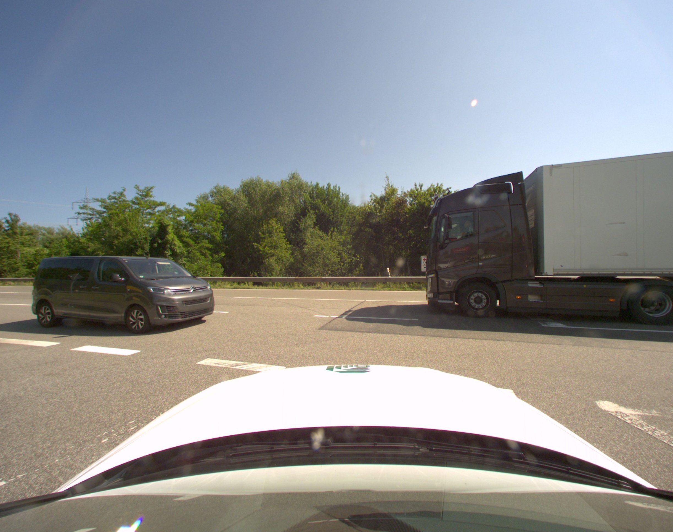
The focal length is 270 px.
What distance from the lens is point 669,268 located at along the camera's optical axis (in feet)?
19.6

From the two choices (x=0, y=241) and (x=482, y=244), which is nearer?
(x=482, y=244)

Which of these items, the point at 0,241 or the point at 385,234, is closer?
the point at 385,234

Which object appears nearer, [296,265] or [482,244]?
[482,244]

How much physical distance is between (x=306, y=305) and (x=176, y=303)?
170 inches

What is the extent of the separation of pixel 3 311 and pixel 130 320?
8.83 metres

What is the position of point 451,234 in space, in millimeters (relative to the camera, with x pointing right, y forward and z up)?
(3422, 7809, 925)

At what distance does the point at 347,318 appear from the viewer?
7523mm

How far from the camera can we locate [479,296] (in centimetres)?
737

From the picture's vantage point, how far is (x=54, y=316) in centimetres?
732

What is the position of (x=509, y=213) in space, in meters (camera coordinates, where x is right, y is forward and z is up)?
(4.68, 7.06, 1.41)

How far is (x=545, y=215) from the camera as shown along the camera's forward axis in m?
6.81

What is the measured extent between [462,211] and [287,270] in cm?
2193

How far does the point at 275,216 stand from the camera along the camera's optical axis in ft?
117

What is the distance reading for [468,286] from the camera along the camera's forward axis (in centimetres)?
738

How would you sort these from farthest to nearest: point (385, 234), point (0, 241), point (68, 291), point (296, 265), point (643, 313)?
1. point (0, 241)
2. point (296, 265)
3. point (385, 234)
4. point (68, 291)
5. point (643, 313)

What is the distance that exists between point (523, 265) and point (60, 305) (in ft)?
40.1

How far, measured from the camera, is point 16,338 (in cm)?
632

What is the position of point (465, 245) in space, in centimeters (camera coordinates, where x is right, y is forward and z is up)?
(364, 740, 58)

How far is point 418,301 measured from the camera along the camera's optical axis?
34.3 feet

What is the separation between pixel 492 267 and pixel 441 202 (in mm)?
2288

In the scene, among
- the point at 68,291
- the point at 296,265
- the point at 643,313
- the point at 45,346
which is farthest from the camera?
the point at 296,265

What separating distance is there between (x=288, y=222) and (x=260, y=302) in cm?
2943
